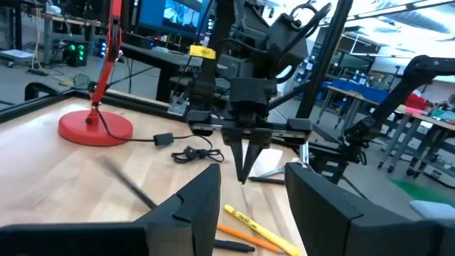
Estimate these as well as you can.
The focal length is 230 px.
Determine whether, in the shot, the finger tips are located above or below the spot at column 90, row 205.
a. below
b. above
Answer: b
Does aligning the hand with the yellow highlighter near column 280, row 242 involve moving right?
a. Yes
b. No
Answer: a
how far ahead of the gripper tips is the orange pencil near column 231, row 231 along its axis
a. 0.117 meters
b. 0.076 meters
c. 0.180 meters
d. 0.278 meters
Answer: c
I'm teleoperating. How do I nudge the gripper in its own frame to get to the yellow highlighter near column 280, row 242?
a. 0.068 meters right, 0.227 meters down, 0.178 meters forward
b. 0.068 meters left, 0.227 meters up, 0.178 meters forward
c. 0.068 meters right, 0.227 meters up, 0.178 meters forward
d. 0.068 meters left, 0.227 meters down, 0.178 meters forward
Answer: a
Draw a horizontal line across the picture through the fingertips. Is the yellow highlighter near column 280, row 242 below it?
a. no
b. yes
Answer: b
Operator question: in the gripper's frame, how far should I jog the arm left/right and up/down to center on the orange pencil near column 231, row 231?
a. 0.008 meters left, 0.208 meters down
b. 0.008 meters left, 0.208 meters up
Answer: a
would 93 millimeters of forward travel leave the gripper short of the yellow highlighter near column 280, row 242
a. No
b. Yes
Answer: b
